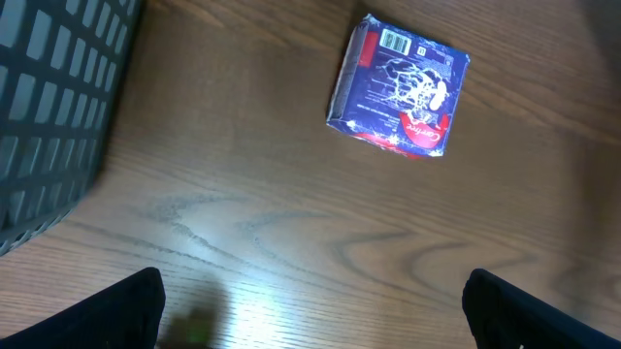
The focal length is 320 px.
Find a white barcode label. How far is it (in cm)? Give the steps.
Pixel: (393, 40)
Edge pixels: (381, 36), (410, 47)
Size in pixels = √((410 - 381)² + (47 - 36)²) = 31 px
Physical size ≈ 3.2 cm
Distance = focal length × physical size / size in pixels = 320 × 3.2 / 31 = 33.0 cm
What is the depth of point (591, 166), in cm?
45.4
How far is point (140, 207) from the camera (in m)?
0.345
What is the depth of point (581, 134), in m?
0.447
